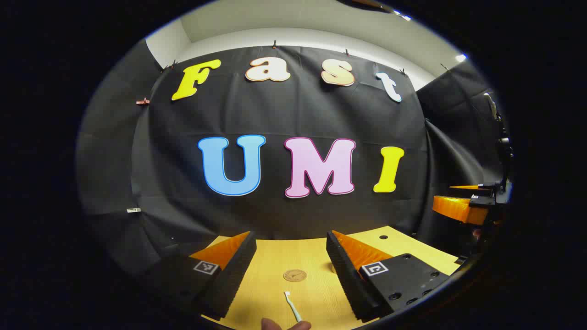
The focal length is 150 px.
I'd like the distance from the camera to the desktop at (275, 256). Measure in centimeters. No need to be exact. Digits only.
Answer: 59
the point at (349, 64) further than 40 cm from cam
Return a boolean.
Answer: True
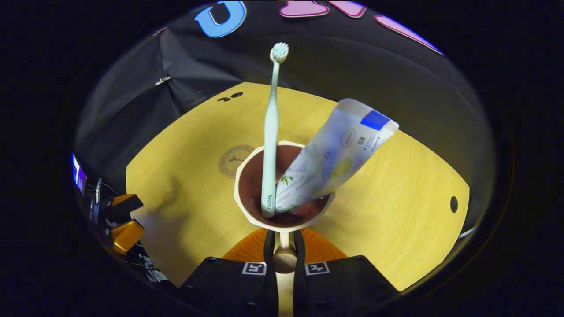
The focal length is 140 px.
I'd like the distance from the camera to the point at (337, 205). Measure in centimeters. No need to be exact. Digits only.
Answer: 20
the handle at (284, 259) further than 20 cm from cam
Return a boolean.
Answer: False
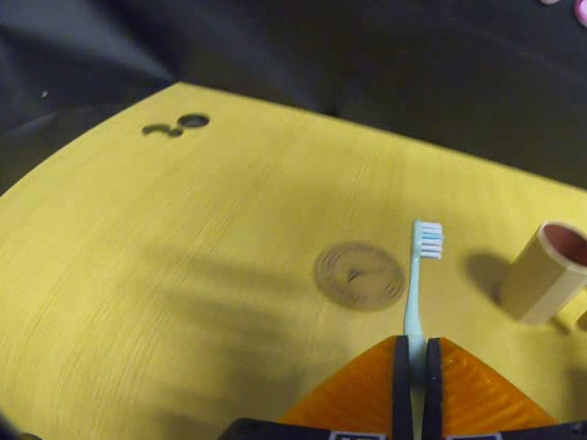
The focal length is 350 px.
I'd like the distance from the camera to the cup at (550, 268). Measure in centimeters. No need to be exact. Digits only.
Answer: 23
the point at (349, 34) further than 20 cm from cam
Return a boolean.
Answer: True
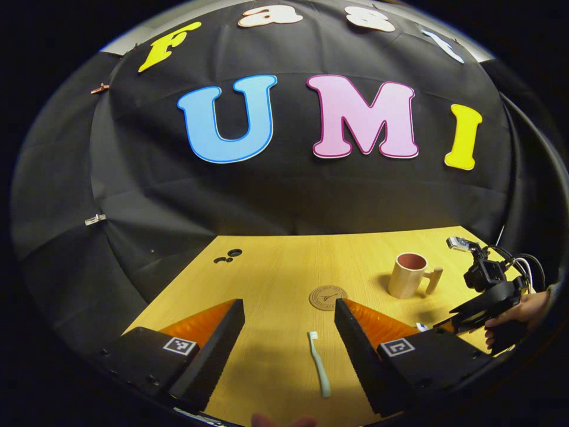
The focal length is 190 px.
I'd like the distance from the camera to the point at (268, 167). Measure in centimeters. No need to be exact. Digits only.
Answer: 58
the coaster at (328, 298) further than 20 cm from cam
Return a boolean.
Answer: True
